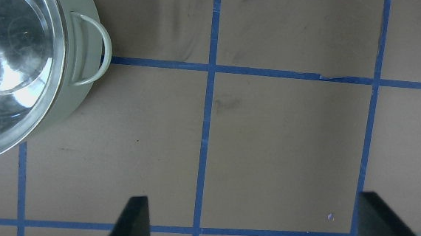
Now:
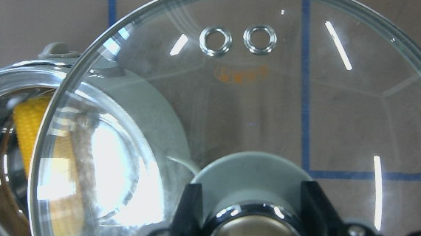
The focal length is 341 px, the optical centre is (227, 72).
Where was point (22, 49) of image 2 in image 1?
out of view
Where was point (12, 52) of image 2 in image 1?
out of view
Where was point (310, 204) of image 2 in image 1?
on the gripper
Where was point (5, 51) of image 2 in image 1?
out of view
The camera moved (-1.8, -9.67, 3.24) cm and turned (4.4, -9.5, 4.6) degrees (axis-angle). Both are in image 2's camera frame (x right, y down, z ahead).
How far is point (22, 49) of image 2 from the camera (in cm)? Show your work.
Same point in image 1: out of view, so can't triangulate
Estimated depth ≈ 45.1 cm
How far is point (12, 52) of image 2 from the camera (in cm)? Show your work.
Same point in image 1: out of view, so can't triangulate
Estimated depth ≈ 45.2 cm
